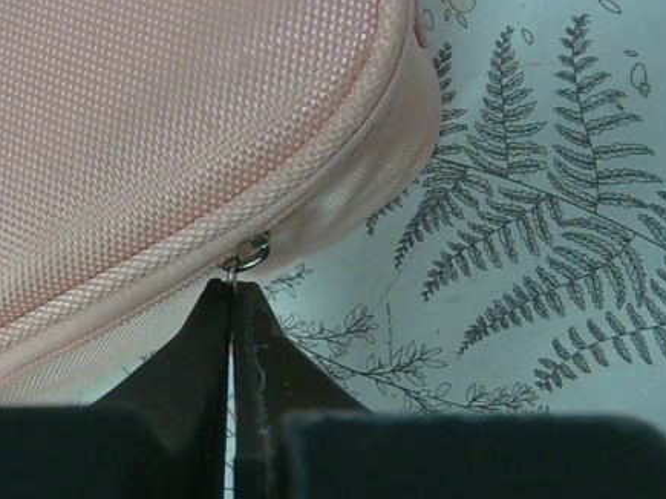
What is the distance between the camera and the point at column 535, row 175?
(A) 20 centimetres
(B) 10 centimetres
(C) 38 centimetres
(A) 20 centimetres
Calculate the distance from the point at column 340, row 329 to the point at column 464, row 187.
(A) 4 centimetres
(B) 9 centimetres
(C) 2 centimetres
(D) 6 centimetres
(D) 6 centimetres
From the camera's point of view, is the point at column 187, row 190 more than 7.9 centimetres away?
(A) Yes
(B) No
(A) Yes
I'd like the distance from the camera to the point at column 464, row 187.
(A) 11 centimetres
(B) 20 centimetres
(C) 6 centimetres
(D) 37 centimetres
(B) 20 centimetres
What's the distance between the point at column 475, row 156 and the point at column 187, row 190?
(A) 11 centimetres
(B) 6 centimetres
(A) 11 centimetres
